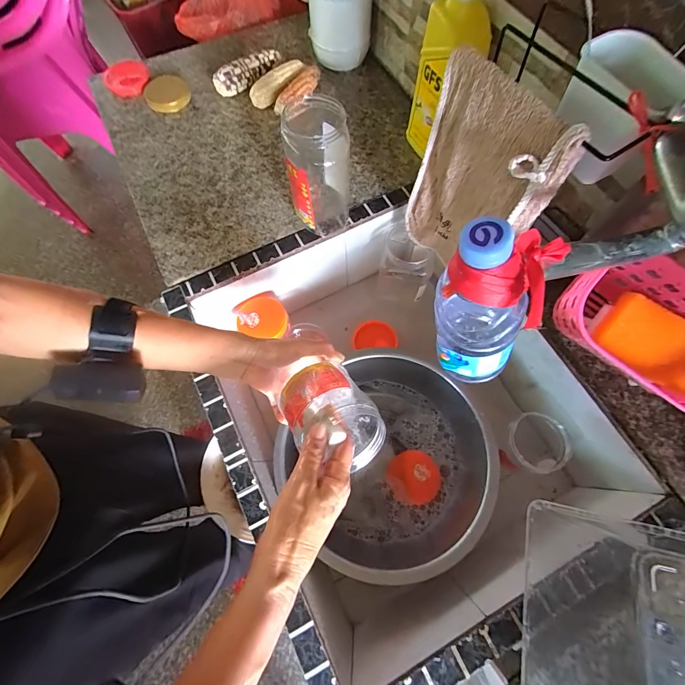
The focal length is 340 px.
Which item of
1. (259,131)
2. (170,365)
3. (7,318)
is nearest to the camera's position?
(7,318)

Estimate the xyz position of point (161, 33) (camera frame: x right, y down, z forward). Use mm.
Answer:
(-550, -941, 1043)

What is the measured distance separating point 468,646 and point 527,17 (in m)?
0.77

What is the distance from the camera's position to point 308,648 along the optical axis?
0.40 meters

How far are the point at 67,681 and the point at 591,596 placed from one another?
540 mm

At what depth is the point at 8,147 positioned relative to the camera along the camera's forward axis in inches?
40.14

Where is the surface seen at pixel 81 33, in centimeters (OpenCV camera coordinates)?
(-76.6, -90.7, 100.4)

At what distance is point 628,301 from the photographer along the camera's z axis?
39.4 centimetres

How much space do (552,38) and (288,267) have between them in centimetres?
46.5

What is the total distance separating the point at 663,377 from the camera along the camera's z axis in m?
0.40

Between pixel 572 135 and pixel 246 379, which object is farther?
pixel 246 379

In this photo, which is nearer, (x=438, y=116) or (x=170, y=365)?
(x=170, y=365)

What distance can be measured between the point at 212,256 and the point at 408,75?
0.53m

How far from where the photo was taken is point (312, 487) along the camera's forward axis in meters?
0.28

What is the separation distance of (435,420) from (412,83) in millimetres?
659

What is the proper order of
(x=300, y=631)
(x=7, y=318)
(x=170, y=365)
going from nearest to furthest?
(x=7, y=318), (x=170, y=365), (x=300, y=631)

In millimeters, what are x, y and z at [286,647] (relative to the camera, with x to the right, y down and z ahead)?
(-150, 817, 917)

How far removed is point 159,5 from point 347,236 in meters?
1.06

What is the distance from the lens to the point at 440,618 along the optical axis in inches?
18.05

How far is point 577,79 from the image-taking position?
0.32 m

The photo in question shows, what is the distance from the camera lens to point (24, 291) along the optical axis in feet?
0.95

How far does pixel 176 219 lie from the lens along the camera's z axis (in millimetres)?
599

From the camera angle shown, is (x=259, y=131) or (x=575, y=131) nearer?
(x=575, y=131)
